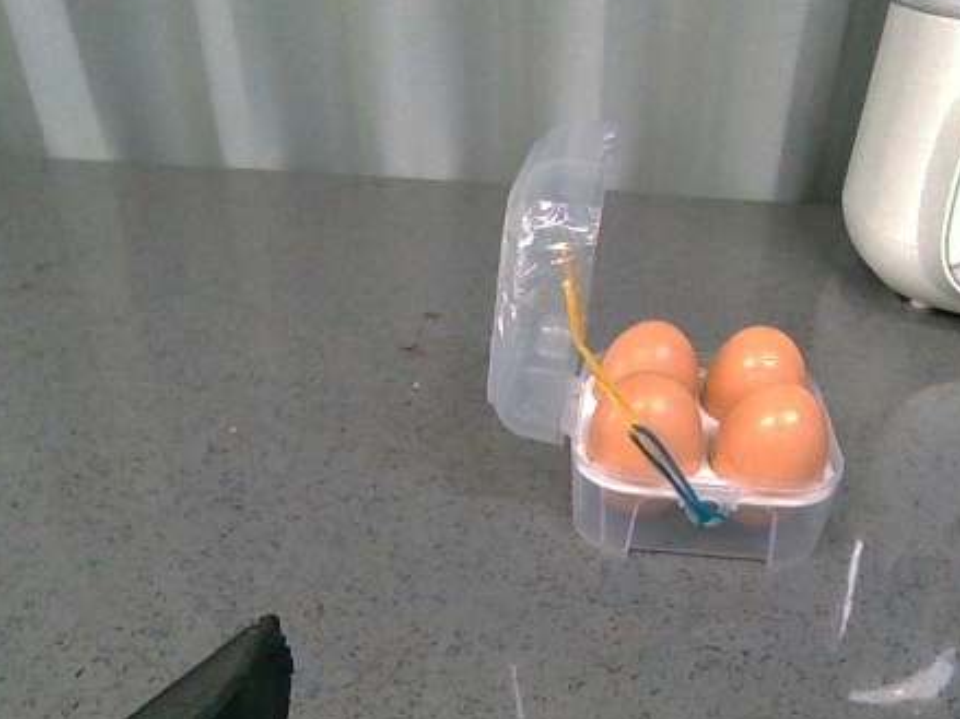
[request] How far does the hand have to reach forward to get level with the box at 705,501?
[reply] 180 mm
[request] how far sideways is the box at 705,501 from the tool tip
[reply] right 39 mm
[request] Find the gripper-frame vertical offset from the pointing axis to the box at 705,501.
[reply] down 93 mm
